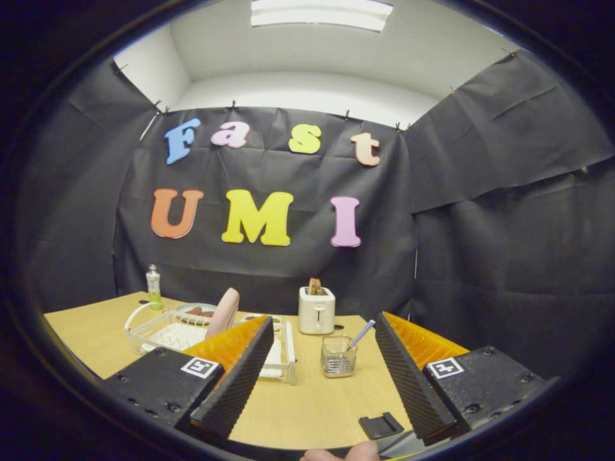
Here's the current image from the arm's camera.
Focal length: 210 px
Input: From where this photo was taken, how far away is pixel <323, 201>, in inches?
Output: approx. 42.7 in
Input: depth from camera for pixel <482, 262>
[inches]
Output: approx. 22.3 in
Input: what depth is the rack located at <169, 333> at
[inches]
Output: approx. 17.2 in
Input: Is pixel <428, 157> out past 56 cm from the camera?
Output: yes
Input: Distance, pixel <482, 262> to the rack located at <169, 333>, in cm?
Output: approx. 112.3 cm
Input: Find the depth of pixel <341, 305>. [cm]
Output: approx. 100.0 cm
